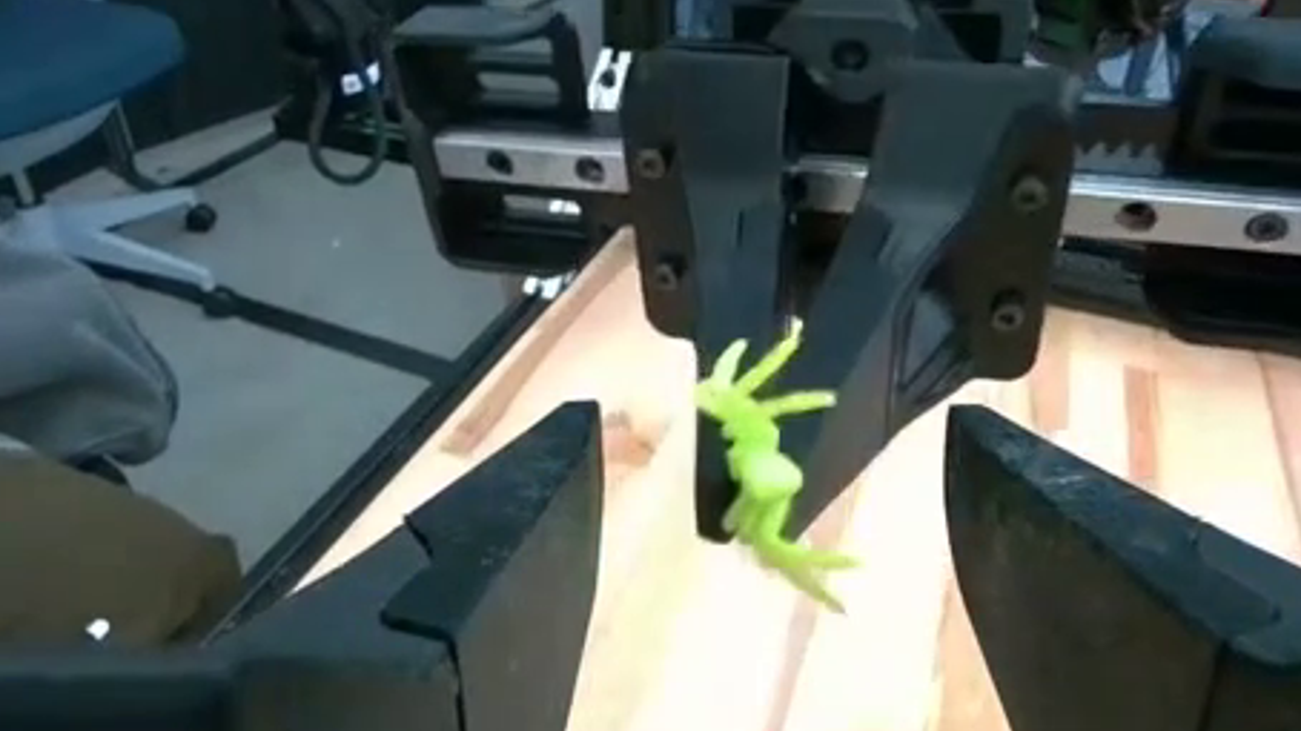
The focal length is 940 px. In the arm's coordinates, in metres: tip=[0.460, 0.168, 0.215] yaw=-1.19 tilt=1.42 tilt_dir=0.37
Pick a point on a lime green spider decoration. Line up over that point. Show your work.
Lime green spider decoration: pixel (763, 474)
Where the gripper would land: (794, 461)
Offset right in the picture: about -0.004 m
Offset up in the picture: about -0.003 m
Picture right, in the arm's axes = (cos(yaw), sin(yaw)) = (cos(-1.19), sin(-1.19)) = (0.372, -0.928)
Picture up, in the arm's axes = (-sin(yaw), cos(yaw)) = (0.928, 0.372)
Move = offset right * picture right + offset up * picture up = -0.004 * (0.372, -0.928) + (-0.003) * (0.928, 0.372) = (-0.004, 0.003) m
New position = tip + move = (0.460, 0.168) + (-0.004, 0.003) = (0.456, 0.171) m
Distance to move = sqrt((-0.004)^2 + 0.003^2) = 0.005 m
Lined up before moving (within 0.02 m)? 0.005 < 0.02, so yes
